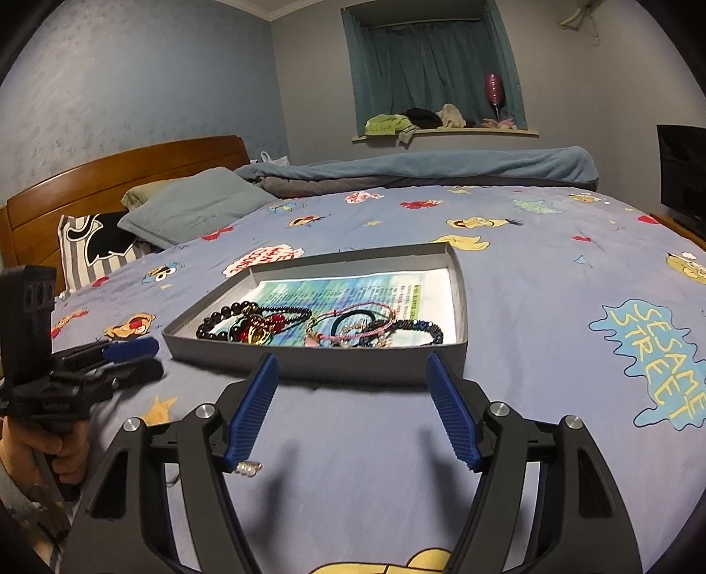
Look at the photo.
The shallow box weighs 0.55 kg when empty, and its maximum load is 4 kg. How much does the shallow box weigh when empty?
0.55 kg
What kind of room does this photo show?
It shows a bedroom.
Would you say the surface at column 207, row 139 is behind the surface at column 305, row 122, depth-wise, from the camera's view?
No
Need depth of the surface at column 380, row 99 from the camera. Give it in meters. Roughly is fine. Leave out the unit.
2.2
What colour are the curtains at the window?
The curtains are teal.
How far is the surface at column 538, row 304 from me, looking through this camera in meters? Roughly is fine. Leave out the unit.
0.2
Less than 0.2 metres between the lens and the bed seen at column 552, row 274?
No
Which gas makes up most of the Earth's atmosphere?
Nitrogen makes up most of the Earth's atmosphere.
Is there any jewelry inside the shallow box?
Yes, there is.
